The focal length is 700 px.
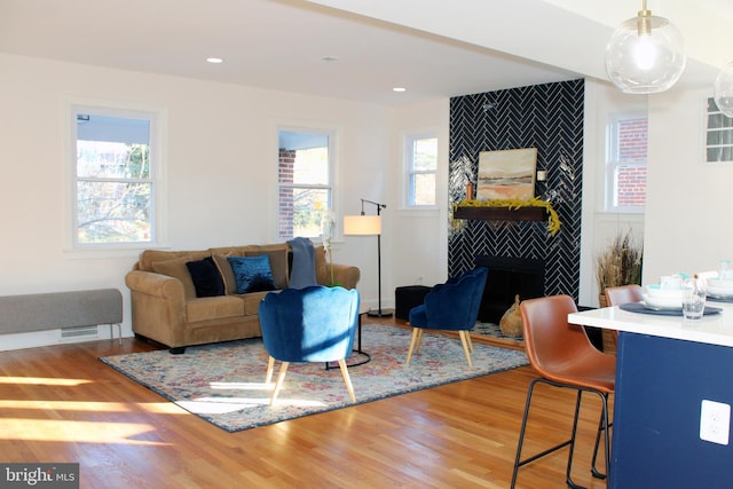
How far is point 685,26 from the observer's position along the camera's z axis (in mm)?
4742

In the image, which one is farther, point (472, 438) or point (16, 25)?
point (16, 25)

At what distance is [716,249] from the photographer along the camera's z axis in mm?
5855

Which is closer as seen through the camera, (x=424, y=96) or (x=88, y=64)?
(x=88, y=64)

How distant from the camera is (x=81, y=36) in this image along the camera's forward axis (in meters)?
5.66

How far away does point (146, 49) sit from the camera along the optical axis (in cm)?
611

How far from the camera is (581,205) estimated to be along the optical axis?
23.8 feet

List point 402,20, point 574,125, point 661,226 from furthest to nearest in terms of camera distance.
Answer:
point 574,125 > point 661,226 > point 402,20

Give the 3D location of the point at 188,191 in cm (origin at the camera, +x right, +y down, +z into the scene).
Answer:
(-190, -56, 747)

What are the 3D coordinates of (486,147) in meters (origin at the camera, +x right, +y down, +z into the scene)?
(1.39, -1.13, 8.14)

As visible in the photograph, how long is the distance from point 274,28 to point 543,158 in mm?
3550

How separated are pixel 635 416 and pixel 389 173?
6833mm

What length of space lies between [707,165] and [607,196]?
1.32 metres

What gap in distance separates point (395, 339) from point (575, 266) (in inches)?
80.7

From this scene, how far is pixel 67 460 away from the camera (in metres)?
3.67

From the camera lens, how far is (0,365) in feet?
18.9

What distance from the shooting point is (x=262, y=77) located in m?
7.32

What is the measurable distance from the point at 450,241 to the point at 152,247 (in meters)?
3.51

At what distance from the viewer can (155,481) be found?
3.40 metres

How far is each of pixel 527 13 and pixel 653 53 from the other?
37.7 inches

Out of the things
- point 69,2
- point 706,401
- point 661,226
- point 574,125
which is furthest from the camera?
point 574,125

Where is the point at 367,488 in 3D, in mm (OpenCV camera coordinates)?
(3, 1169, 3348)
